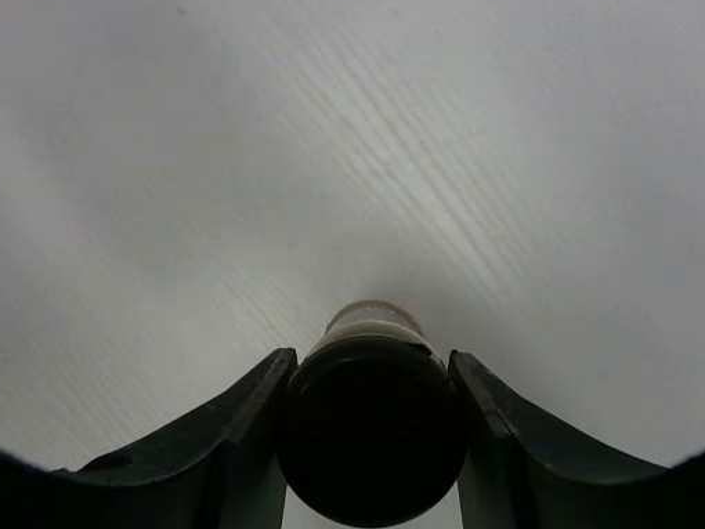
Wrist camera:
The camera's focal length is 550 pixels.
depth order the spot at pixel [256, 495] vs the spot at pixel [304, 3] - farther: The spot at pixel [304, 3]
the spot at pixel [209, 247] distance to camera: 247 millimeters
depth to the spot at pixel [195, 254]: 248 millimeters
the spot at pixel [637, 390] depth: 231 millimeters
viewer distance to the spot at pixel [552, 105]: 230 millimeters
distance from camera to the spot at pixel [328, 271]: 242 millimeters
